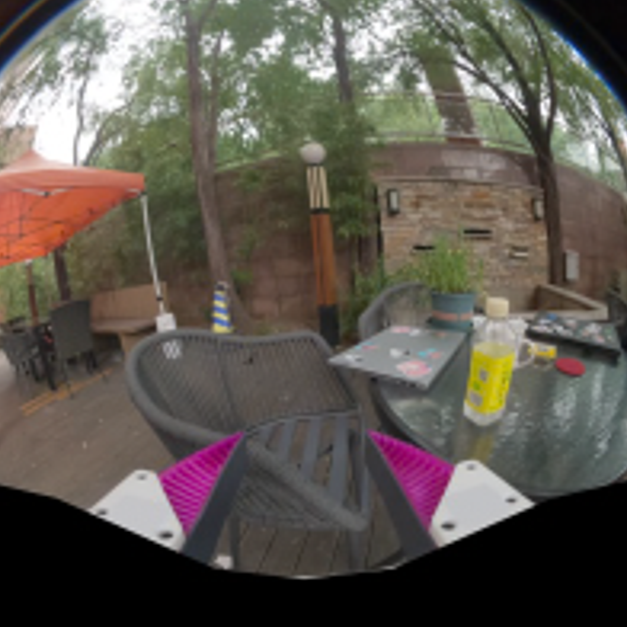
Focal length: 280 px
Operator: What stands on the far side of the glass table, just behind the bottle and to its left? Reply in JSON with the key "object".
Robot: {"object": "potted plant"}
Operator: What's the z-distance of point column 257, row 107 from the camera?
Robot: 275 cm.
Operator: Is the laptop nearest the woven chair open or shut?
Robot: It is shut.
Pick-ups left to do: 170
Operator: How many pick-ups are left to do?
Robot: There are 170 pick-ups left to do.
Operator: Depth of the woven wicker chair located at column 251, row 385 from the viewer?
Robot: 94 cm.
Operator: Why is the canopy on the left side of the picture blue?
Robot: The canopy on the left isn't blue; it is orange-red.
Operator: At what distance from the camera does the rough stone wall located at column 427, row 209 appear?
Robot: 314 cm.
